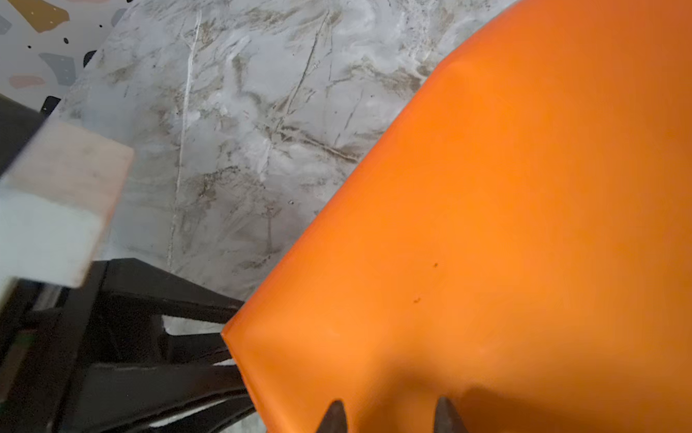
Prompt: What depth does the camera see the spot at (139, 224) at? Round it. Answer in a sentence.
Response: The distance between the lens and the spot at (139, 224) is 13in.

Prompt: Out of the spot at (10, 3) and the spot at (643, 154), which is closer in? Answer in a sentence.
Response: Checking the spot at (10, 3) against the spot at (643, 154), the one with less depth is the spot at (643, 154).

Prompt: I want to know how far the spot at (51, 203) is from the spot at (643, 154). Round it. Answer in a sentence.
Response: The direct distance between the spot at (51, 203) and the spot at (643, 154) works out to 6in.

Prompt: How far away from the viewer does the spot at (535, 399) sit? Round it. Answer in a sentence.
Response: Seen from the camera, the spot at (535, 399) lies at a depth of 3in.

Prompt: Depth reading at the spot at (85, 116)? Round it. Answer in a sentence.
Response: The spot at (85, 116) appears at a camera distance of 18in.

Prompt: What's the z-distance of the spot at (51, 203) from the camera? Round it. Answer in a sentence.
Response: The distance from the camera to the spot at (51, 203) is 3in.

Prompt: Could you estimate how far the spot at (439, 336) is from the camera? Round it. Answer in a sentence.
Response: The spot at (439, 336) lies at roughly 4in from the camera.

